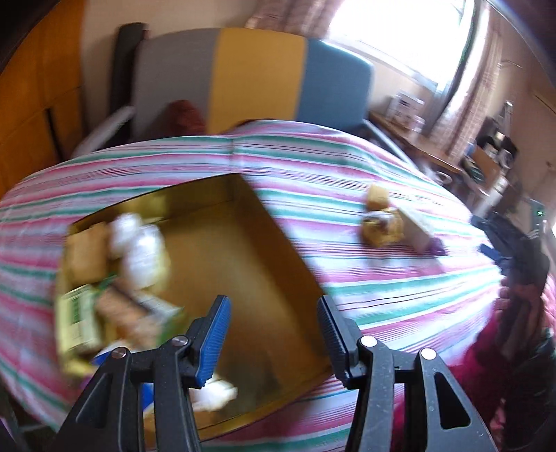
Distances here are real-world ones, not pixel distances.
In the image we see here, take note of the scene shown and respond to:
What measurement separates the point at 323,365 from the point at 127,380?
201mm

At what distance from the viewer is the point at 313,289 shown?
0.216 m

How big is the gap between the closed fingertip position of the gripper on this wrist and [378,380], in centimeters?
8.6

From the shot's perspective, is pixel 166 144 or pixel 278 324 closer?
pixel 278 324

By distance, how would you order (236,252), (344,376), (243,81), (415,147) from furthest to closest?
(415,147), (243,81), (236,252), (344,376)

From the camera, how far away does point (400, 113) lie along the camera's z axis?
3.080 feet

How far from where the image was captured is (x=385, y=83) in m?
0.968

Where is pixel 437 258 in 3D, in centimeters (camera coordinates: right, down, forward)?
(34.0, 3.1, 35.1)

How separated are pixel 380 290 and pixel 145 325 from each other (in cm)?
29.8

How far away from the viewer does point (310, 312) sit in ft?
0.773

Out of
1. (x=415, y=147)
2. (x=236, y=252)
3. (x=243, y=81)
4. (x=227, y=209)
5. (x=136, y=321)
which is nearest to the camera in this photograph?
(x=136, y=321)

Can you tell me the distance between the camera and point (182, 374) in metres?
0.061

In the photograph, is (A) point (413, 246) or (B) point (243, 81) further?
(B) point (243, 81)

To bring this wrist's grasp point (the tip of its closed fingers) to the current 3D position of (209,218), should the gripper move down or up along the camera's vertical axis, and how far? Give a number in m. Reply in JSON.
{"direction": "up", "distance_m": 0.070}

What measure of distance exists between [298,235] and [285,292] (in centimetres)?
9.7

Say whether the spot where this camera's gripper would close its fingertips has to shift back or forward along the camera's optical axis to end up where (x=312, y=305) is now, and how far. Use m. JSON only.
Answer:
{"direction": "forward", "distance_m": 0.096}

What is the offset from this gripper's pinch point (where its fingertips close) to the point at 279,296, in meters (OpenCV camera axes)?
(0.007, 0.027, 0.114)

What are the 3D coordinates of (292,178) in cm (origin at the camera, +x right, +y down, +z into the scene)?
(3.6, -12.5, 39.8)

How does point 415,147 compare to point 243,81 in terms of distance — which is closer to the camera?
point 243,81

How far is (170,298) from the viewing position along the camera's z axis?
0.218m

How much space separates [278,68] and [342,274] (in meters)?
0.865

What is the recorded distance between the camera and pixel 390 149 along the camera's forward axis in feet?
2.485

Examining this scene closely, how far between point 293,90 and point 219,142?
0.574 metres

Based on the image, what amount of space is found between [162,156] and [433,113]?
6.024 feet

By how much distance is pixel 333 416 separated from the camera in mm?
165

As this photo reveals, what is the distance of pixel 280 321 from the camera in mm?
227

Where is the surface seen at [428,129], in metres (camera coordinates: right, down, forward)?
(1.222, -0.895, 1.180)
